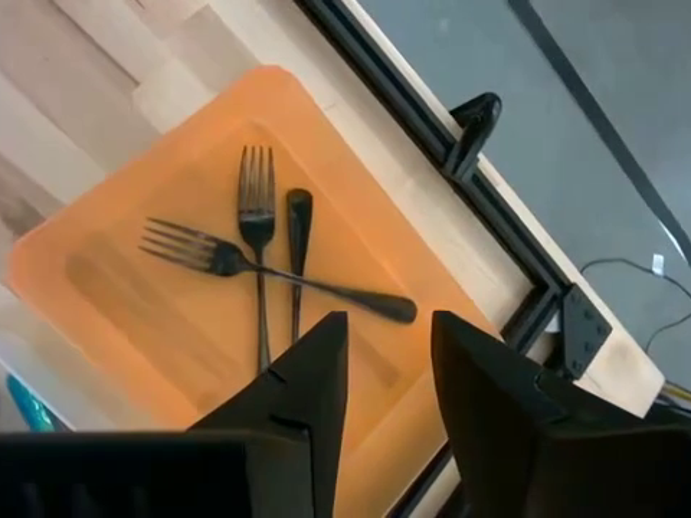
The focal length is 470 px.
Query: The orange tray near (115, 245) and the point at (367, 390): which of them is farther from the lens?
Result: point at (367, 390)
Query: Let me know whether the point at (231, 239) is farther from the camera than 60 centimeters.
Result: No.
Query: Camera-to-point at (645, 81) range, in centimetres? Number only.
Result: 167
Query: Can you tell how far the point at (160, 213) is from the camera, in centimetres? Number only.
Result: 31
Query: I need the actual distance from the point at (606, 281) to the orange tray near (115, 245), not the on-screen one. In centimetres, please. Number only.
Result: 163
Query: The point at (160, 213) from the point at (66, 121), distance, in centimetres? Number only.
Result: 8
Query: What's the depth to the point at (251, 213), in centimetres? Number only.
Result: 33
